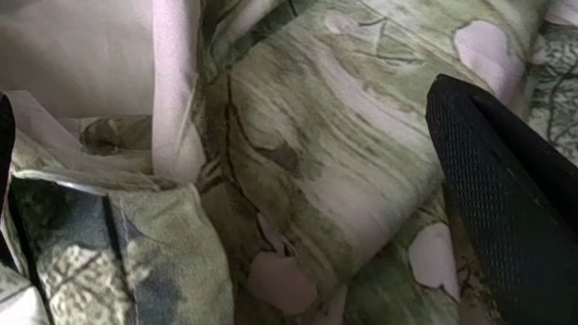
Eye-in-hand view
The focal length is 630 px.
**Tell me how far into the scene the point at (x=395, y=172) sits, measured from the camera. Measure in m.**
The depth is 0.214 m.

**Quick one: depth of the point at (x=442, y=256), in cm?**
Its depth is about 22.9 cm.

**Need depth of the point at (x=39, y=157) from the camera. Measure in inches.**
Its depth is about 5.8 in.

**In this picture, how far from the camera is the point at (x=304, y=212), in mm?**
It's 199 mm away.

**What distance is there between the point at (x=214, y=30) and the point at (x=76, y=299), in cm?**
The distance is about 11.6 cm.

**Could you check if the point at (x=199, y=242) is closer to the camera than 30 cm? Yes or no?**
Yes.

